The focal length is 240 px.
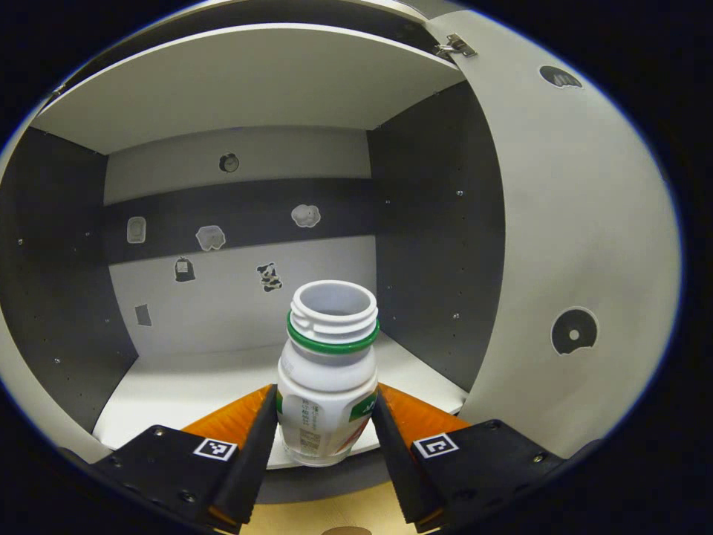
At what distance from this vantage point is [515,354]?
0.175 meters

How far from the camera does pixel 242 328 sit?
0.364 meters

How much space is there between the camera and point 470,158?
208 millimetres

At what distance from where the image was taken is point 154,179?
255mm

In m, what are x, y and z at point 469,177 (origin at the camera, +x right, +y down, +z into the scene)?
(0.124, -0.107, 0.217)

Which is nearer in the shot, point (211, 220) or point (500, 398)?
point (500, 398)

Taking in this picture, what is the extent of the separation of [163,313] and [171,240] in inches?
5.64

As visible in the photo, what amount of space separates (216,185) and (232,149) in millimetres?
76

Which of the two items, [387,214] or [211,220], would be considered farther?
[387,214]

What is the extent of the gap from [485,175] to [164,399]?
503 millimetres

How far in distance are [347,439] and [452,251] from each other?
23.9cm

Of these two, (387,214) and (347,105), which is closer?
(347,105)

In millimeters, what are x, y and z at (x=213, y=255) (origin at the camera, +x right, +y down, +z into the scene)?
(-224, -23, 325)

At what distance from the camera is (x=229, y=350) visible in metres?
0.360

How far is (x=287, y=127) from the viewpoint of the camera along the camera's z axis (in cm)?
33.5

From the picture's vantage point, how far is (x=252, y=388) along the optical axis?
267 mm

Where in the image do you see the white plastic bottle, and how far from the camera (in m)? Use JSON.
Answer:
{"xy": [327, 386], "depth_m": 0.080}

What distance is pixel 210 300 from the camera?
13.10 inches
